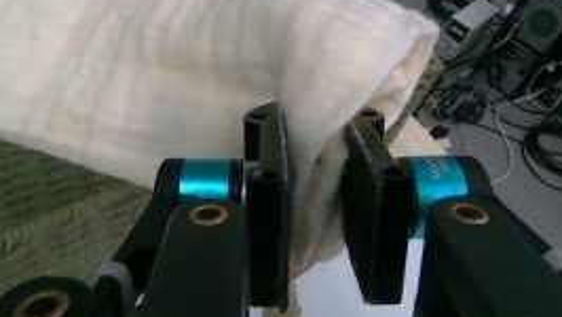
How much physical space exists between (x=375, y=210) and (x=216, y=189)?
0.088 feet

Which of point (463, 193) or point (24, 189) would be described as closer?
point (463, 193)

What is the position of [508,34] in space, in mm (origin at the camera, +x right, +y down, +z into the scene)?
(706, -385, 1429)

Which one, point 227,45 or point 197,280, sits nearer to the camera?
point 197,280

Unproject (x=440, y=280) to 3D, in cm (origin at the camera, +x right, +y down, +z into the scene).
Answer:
(2.3, 1.7, 6.8)

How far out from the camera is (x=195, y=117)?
13.6 centimetres

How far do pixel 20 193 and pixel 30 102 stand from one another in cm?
19.0

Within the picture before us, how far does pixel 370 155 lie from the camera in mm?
81

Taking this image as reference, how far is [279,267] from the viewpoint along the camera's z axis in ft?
0.26

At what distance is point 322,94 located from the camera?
0.315ft

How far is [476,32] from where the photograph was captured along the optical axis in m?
1.50

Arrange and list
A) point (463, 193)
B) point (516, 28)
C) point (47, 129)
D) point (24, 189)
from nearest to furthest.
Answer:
1. point (463, 193)
2. point (47, 129)
3. point (24, 189)
4. point (516, 28)

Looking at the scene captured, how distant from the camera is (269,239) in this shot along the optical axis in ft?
0.25

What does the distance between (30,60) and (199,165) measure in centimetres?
10.9

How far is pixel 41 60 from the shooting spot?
15.5 cm

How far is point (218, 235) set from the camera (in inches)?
2.49

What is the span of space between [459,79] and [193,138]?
1.51m

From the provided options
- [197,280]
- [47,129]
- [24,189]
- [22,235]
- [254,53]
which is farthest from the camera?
[24,189]

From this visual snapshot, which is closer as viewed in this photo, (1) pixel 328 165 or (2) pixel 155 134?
(1) pixel 328 165

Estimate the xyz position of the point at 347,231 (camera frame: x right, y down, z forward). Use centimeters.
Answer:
(1.3, 1.4, 9.2)

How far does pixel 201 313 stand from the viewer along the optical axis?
51 millimetres

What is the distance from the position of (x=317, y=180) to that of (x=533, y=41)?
5.020 feet

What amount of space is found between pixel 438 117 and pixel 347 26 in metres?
1.41
